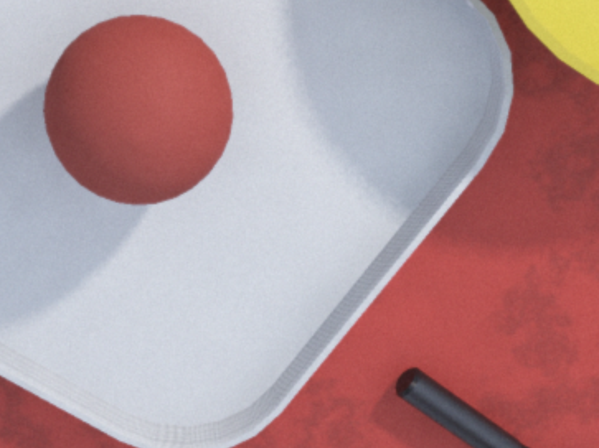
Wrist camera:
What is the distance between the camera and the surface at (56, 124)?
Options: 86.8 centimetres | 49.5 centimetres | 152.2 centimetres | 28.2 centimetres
28.2 centimetres
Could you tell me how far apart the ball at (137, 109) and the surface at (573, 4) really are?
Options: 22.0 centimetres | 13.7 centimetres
13.7 centimetres
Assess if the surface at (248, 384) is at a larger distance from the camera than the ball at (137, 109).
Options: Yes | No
Yes
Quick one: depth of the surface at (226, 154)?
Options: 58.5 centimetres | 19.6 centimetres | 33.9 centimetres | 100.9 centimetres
33.9 centimetres
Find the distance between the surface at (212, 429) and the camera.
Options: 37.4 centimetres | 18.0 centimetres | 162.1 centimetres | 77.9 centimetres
37.4 centimetres
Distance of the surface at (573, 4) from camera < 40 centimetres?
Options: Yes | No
Yes
